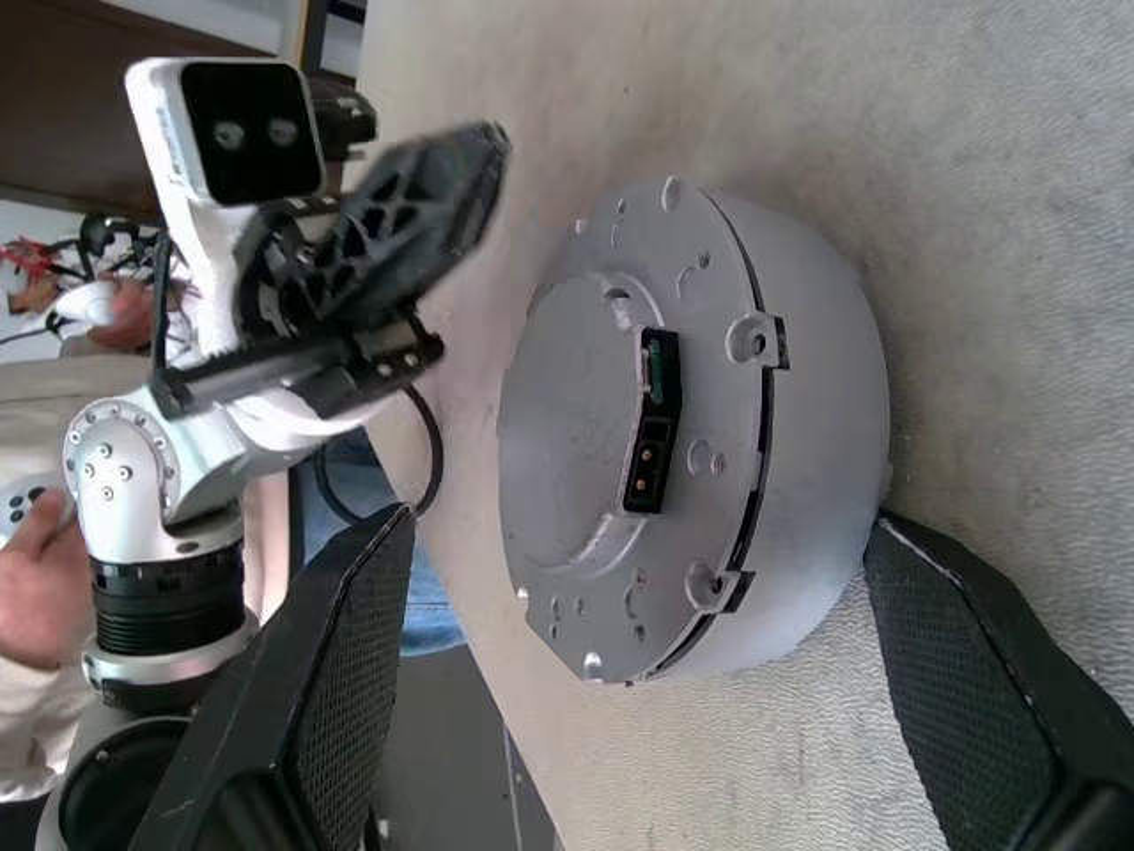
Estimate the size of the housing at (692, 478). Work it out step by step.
Real size ≈ 7.7 cm
Edge pixels: (692, 187), (692, 674)
Size in the image = 674 − 187 = 487 px
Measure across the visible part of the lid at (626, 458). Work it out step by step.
Real size ≈ 8.5 cm
Edge pixels: (595, 678), (667, 181)
Size in the image = √((667 − 595)² + (678 − 181)²) = 502 px
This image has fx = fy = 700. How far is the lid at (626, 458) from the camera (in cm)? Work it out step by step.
Distance = focal length × real size ÷ size in the image = 700 × 8.5 ÷ 502 = 11.9 cm
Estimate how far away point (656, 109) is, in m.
0.19
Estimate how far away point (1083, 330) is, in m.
0.09
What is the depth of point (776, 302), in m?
0.10
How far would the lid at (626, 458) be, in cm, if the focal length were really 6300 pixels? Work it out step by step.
Distance = focal length × real size ÷ size in the image = 6300 × 8.5 ÷ 502 = 106.7 cm
